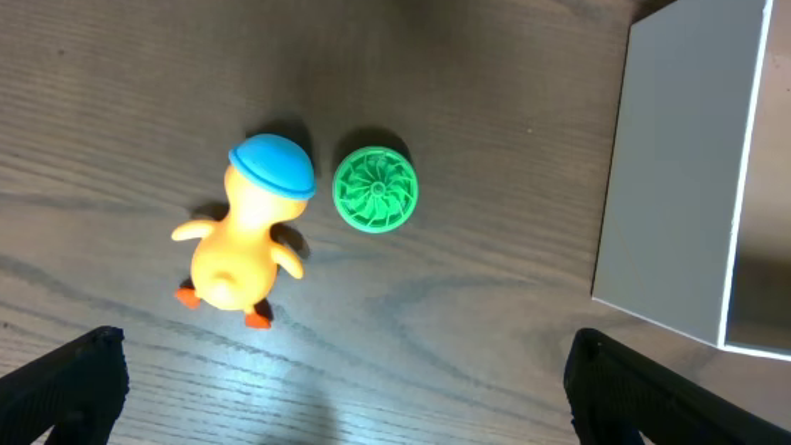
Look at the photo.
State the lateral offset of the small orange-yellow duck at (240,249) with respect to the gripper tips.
Left 0.055 meters.
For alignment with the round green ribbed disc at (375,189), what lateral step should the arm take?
Right 0.022 meters.
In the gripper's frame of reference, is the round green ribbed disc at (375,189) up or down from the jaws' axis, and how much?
Down 0.048 meters.
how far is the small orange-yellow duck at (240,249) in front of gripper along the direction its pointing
0.148 meters.
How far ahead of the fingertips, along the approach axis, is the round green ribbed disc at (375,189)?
0.176 meters.
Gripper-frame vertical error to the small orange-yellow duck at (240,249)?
Down 0.072 meters.
